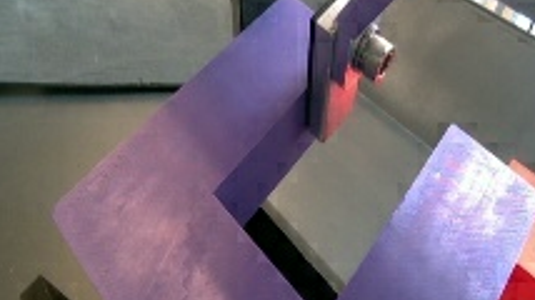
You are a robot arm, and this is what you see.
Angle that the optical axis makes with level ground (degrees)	23 deg
